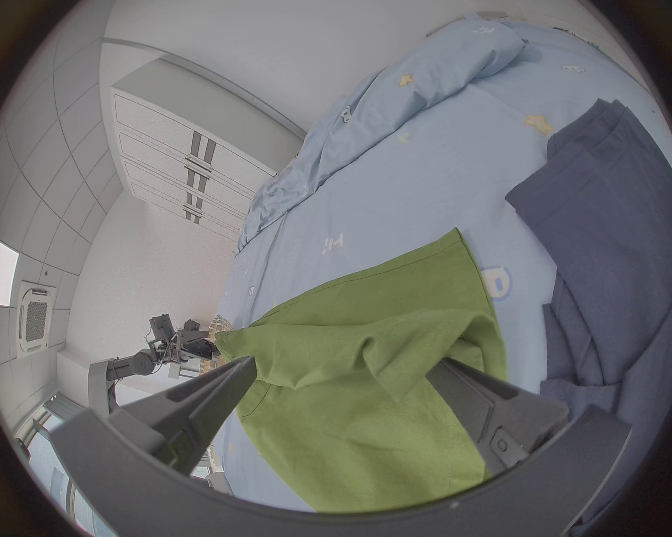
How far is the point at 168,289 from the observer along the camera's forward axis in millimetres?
2111

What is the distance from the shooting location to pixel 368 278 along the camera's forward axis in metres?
0.214

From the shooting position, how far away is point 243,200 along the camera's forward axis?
1.447 m

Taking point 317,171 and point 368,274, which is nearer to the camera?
point 368,274

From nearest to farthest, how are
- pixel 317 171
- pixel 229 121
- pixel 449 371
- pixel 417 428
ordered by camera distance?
pixel 449 371
pixel 417 428
pixel 317 171
pixel 229 121

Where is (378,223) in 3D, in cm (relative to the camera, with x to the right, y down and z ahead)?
(5.9, -6.4, 24.2)

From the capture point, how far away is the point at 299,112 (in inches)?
43.69

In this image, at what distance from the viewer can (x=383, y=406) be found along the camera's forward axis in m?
0.133

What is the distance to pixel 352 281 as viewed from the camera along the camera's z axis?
23.2cm

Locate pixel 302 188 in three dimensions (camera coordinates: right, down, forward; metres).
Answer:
(-0.096, -0.238, 0.506)

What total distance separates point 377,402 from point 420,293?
105 mm

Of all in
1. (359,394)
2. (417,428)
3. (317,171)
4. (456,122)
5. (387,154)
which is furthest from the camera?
(317,171)

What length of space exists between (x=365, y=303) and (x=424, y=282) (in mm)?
69

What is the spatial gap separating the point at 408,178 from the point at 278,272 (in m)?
0.353

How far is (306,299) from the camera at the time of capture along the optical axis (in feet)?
0.964

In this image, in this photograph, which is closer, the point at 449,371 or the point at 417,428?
the point at 449,371

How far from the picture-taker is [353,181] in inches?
13.49

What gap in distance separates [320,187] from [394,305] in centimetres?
40.6

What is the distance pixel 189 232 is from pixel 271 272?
237.4 centimetres

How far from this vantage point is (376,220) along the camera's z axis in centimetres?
24.8

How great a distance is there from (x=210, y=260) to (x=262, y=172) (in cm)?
176.5

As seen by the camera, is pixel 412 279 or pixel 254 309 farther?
pixel 254 309

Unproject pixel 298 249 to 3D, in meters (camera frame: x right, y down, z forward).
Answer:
(-0.083, -0.045, 0.405)
